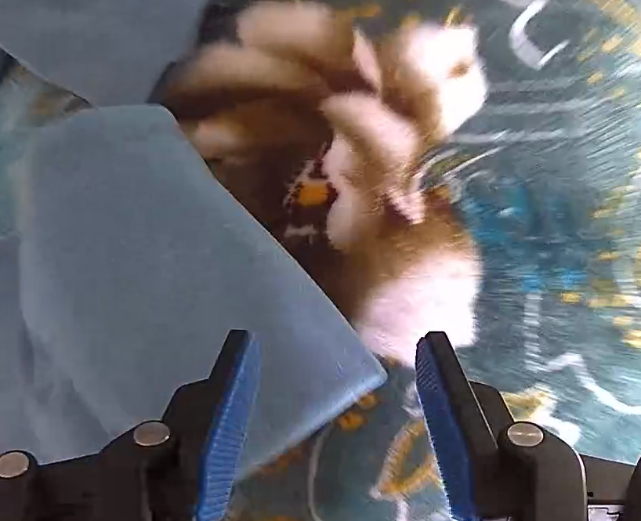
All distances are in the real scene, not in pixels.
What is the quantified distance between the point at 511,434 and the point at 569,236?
11.2 cm

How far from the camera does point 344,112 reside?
0.597 feet

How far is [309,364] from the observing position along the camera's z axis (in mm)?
155

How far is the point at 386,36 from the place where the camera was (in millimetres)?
178

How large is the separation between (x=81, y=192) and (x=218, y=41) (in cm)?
8.9

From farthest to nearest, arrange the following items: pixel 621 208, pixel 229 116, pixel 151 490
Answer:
pixel 229 116
pixel 621 208
pixel 151 490

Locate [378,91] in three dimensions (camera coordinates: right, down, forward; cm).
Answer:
(2.3, -6.6, 17.9)

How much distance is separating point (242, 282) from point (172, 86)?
0.10 m

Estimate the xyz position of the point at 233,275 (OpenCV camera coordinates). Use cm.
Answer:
(-3.0, 0.5, 16.2)

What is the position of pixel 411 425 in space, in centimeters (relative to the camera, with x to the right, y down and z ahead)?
(3.4, 6.5, 17.7)

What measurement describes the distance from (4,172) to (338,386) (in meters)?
0.21

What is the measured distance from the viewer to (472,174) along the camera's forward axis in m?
0.17

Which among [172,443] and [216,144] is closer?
[172,443]

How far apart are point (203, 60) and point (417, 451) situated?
0.19m

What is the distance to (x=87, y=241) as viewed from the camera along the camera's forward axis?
0.17 metres

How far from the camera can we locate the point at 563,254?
0.16m

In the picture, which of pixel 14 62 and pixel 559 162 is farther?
pixel 14 62

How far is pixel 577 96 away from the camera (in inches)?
6.37

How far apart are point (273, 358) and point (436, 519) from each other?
0.327 ft

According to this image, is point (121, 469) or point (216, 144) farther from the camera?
point (216, 144)

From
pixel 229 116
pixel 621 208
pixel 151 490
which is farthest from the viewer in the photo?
pixel 229 116

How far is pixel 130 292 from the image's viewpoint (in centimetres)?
16.5

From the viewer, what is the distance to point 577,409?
6.40 inches
